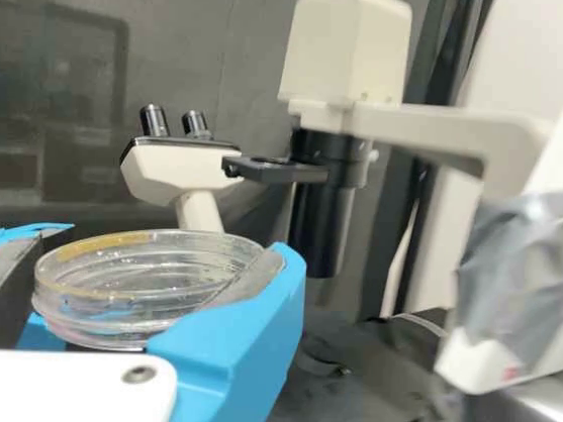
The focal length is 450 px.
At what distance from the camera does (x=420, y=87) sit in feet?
2.941

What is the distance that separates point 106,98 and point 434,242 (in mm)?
712

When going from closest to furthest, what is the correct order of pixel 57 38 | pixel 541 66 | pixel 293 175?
pixel 293 175 → pixel 57 38 → pixel 541 66

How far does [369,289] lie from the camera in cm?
101.4

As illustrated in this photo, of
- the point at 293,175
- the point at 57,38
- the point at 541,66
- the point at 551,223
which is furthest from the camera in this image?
the point at 541,66

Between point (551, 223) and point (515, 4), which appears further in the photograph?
point (515, 4)

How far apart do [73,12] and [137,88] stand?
0.361 ft

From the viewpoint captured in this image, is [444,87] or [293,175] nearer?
[293,175]

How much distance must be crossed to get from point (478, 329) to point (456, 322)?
1.2 centimetres

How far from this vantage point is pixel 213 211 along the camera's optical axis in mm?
451

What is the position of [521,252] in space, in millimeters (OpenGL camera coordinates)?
(90, -16, -171)

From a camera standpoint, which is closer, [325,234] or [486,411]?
[486,411]

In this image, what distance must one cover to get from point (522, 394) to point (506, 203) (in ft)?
0.254

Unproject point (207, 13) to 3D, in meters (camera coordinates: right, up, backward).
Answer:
(-0.099, 0.266, -0.618)

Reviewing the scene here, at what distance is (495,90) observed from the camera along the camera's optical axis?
33.60 inches

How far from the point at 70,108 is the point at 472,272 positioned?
0.523 m

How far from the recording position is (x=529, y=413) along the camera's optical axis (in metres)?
0.179

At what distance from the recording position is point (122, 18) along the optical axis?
561 mm

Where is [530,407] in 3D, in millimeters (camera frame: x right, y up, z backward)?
(97, -77, -179)

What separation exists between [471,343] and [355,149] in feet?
0.445

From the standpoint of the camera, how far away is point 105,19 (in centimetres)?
55.1

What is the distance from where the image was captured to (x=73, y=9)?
529 mm

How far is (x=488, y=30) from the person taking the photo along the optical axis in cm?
86.2
